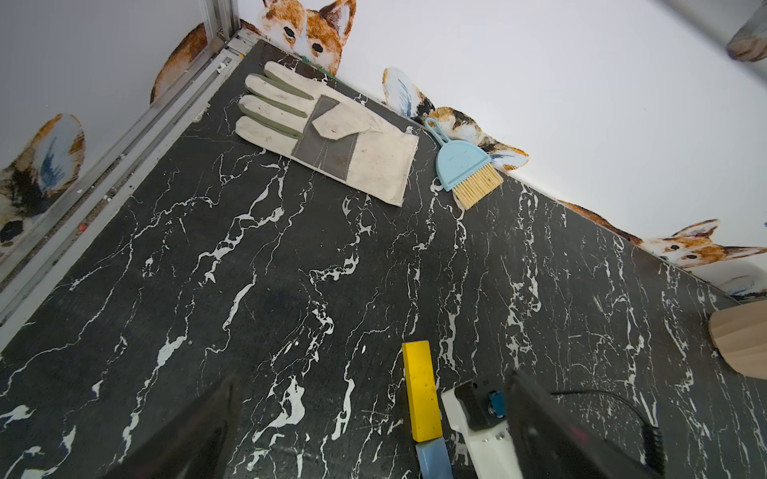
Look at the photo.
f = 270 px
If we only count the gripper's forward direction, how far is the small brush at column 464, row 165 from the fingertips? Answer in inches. Roughly 15.0 in.
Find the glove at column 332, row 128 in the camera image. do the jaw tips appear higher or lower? The jaw tips are lower in the camera image.
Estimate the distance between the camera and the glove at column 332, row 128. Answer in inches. Somewhere near 15.2 in.
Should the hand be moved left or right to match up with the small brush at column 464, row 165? Right, judging by the image.
